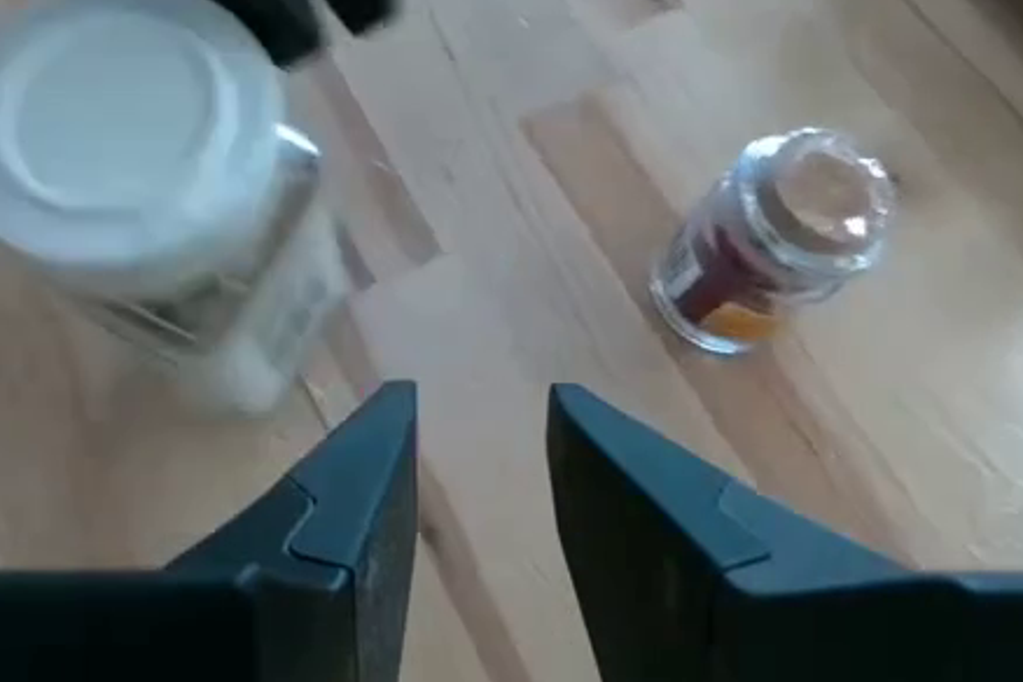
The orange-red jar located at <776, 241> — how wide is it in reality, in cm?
3.8 cm
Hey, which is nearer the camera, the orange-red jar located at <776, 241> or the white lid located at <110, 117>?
The white lid
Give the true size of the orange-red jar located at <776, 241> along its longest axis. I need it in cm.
6.7 cm
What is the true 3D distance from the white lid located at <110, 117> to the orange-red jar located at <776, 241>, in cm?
14.6 cm
